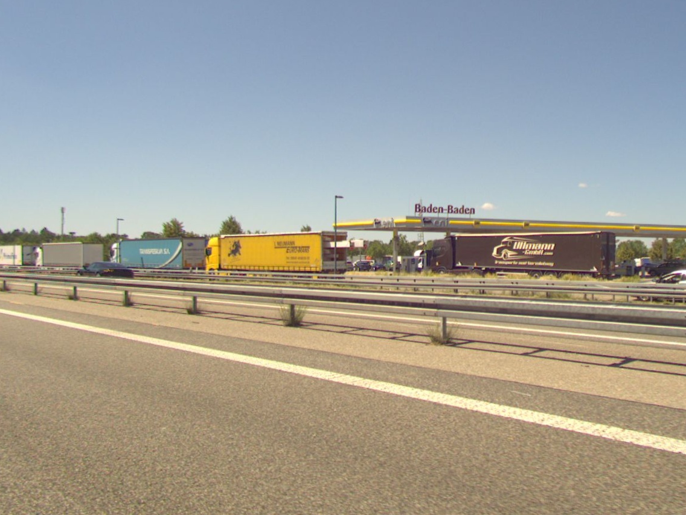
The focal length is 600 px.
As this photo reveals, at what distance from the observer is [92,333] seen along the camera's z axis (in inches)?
472

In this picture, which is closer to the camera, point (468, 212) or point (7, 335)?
point (7, 335)

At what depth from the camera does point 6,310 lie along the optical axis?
17719 millimetres

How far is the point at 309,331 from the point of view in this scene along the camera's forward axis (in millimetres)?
11561

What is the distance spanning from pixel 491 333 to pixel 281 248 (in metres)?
38.4

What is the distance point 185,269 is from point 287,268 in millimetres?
17667

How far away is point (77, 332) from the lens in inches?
484

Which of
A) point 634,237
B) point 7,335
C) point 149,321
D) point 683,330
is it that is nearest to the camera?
point 683,330

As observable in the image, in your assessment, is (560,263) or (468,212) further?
(468,212)

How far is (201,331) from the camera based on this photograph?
1182 cm

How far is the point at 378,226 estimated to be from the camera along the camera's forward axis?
60.1 metres

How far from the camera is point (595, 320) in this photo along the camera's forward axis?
7.31 metres

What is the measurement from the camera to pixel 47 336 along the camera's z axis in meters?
11.7

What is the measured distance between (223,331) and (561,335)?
20.9 feet

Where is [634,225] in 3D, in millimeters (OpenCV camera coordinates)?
(31932, -3427, 62611)

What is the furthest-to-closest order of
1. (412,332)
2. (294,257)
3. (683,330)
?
(294,257) > (412,332) > (683,330)

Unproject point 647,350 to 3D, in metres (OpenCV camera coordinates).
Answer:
(4.59, 1.37, 8.64)

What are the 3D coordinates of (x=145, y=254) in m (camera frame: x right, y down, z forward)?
(-20.53, -0.38, 66.75)

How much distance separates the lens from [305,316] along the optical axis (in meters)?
15.1

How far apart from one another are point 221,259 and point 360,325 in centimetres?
4378

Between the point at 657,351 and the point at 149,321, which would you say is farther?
the point at 149,321

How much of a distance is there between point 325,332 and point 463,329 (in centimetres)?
271

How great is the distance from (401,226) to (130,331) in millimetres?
46515
